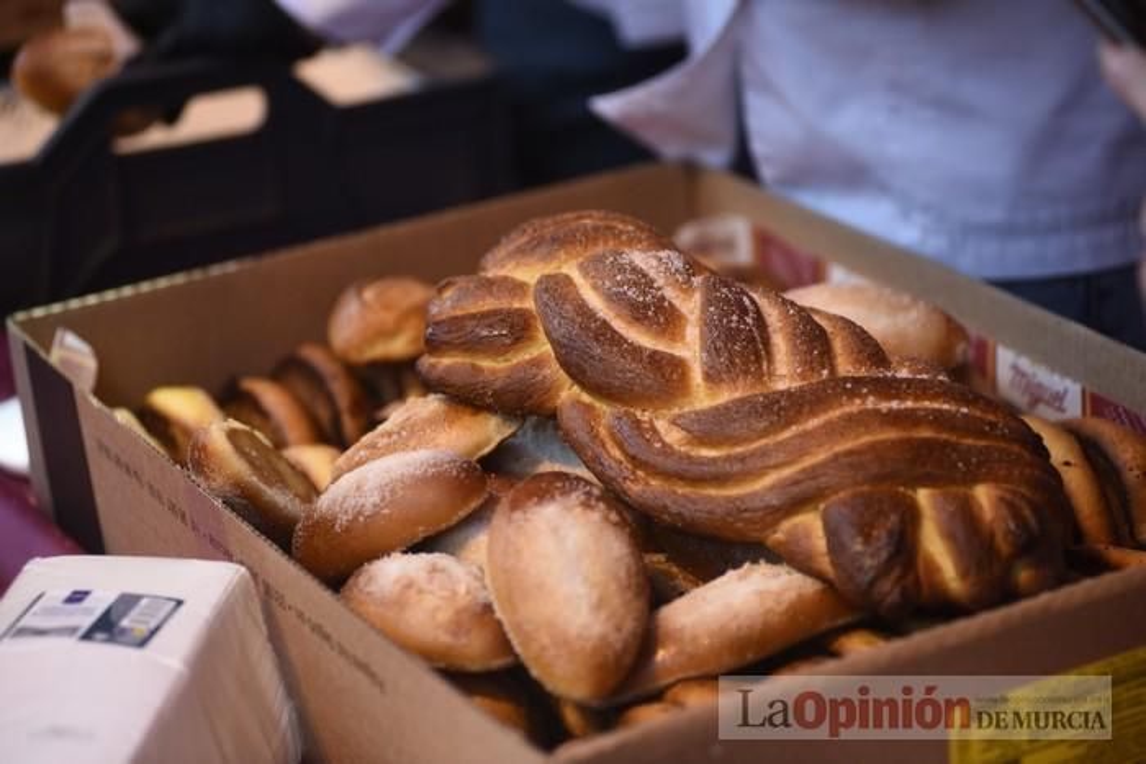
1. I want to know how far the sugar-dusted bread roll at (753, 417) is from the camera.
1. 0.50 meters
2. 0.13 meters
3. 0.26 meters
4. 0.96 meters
4. 0.96 meters
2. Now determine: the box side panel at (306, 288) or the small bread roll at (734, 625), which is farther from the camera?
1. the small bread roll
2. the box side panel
2. the box side panel
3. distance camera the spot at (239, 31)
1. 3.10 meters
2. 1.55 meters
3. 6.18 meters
2. 1.55 meters
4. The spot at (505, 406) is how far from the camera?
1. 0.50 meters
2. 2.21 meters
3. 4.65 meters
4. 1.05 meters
4. 1.05 meters
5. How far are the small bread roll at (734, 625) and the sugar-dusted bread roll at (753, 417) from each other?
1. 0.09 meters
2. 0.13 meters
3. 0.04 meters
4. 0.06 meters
1. 0.09 meters
